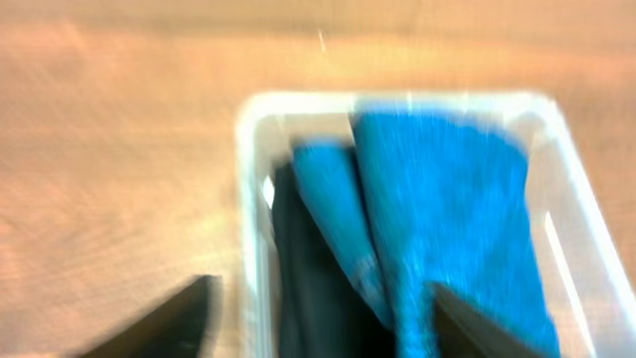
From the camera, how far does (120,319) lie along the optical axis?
294 millimetres

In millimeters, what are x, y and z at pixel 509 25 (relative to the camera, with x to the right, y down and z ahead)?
(290, -236, 488)

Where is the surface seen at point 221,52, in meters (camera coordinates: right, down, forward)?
(-0.124, -0.162, 0.407)

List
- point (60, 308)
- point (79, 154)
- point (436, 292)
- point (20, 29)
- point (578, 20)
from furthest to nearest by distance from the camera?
point (578, 20), point (20, 29), point (79, 154), point (60, 308), point (436, 292)

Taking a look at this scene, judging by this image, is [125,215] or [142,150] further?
[142,150]

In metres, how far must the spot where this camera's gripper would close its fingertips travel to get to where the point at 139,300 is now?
0.277

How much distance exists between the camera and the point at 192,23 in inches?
16.37

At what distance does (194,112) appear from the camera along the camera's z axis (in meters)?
0.374

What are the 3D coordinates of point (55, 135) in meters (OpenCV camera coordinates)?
(-0.284, -0.048, 0.343)

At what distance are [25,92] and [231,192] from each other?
0.844ft

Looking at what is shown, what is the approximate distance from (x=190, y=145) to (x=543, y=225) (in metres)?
0.423

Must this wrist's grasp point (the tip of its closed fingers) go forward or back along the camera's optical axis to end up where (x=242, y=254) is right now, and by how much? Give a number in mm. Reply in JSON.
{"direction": "forward", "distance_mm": 232}

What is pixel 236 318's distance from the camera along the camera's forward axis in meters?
0.307

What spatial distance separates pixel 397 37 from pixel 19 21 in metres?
0.474

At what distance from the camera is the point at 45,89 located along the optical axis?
1.181 feet

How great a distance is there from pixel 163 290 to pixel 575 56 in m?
0.640

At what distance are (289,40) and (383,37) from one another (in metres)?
0.131

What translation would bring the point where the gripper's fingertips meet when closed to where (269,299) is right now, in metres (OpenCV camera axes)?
(-0.047, 0.083, 0.219)

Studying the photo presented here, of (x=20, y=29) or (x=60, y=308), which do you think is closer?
(x=60, y=308)

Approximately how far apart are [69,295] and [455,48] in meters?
0.545

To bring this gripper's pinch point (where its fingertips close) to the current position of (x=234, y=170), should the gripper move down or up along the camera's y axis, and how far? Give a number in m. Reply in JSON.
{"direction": "up", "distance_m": 0.044}

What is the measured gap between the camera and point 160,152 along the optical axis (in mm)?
352

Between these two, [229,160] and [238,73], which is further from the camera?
[238,73]

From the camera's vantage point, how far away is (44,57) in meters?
0.373

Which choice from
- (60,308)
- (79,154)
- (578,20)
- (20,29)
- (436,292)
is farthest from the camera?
(578,20)

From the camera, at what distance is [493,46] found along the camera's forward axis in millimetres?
471

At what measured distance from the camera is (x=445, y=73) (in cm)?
44.2
